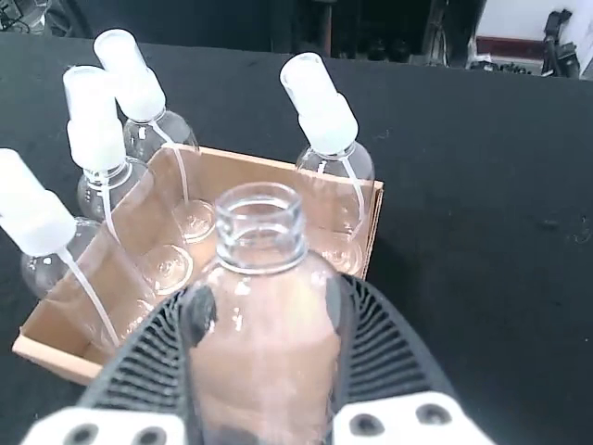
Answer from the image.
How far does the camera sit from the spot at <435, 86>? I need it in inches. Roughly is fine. It's 15 inches away.
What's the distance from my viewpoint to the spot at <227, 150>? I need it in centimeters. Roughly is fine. About 35 centimeters from the camera.
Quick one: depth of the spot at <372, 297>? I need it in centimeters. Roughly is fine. Approximately 11 centimeters.
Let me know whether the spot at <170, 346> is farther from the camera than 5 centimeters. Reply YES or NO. YES
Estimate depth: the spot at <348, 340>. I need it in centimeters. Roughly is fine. 10 centimeters or so.
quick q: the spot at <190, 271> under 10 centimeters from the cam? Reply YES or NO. NO
